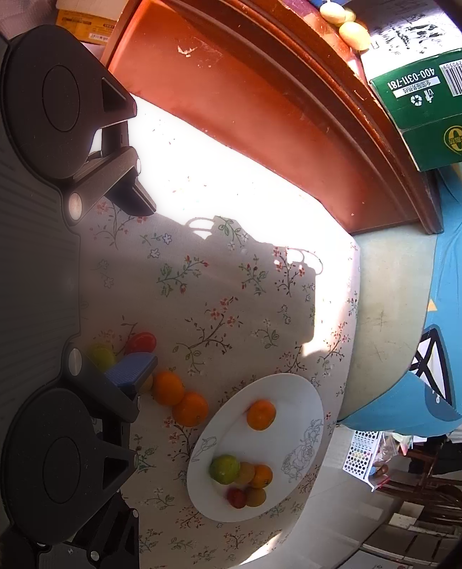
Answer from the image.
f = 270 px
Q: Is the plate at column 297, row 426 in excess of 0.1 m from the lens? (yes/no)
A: yes
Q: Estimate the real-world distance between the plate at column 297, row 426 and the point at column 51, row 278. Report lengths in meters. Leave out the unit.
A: 0.335
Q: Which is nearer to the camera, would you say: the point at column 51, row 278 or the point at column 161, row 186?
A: point at column 51, row 278
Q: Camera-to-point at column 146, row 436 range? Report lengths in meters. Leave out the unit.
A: 0.204
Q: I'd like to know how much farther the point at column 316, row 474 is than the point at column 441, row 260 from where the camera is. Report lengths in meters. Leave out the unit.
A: 0.042
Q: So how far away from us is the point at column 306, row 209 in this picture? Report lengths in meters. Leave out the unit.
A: 0.335
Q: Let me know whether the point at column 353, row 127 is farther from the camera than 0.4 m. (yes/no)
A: no
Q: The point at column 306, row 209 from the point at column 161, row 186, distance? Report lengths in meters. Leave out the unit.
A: 0.202
